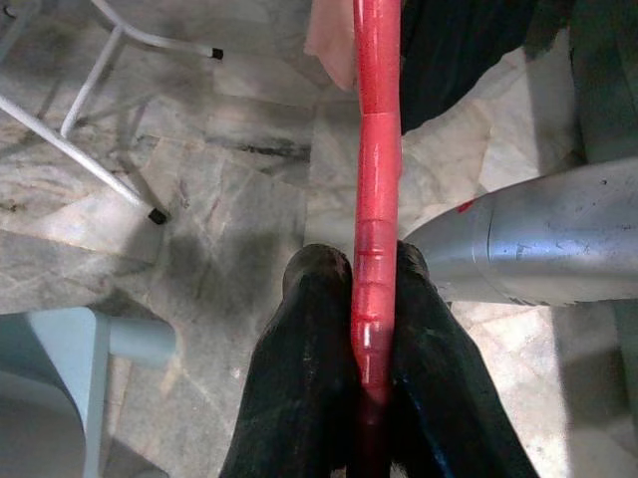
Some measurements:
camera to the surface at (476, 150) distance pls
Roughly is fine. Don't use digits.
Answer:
One thousand thirty-five millimetres.
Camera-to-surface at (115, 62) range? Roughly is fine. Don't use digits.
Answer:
One thousand twenty-seven millimetres.
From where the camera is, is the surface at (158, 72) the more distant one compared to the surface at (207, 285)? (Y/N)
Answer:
Y.
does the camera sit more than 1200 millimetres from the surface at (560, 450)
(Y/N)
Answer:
N.
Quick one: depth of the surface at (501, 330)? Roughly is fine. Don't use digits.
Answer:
Eight hundred eighty millimetres.
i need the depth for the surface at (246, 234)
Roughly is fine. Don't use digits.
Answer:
Eight hundred eighty-seven millimetres.
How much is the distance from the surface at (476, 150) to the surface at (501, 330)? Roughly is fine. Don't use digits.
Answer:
Four hundred fifty-one millimetres.
